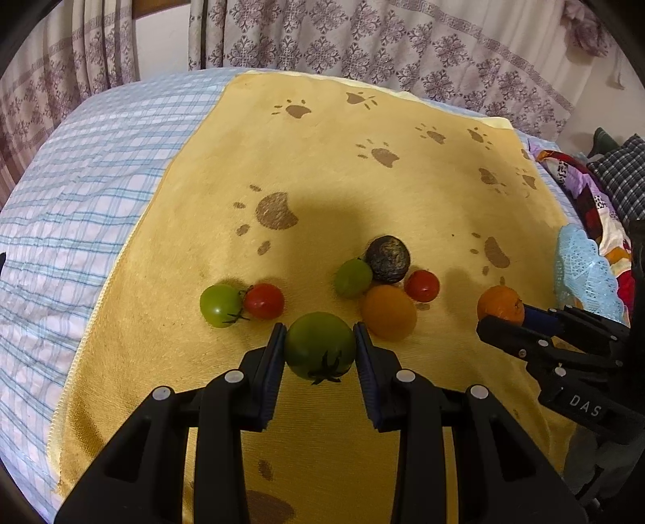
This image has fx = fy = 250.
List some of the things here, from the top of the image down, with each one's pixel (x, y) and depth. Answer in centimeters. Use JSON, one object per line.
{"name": "yellow paw print blanket", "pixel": [289, 179], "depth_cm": 24.0}
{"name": "dark purple round fruit", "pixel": [388, 258], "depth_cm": 19.4}
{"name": "red cherry tomato", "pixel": [423, 286], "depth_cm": 18.7}
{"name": "red cherry tomato", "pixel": [264, 301], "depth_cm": 15.9}

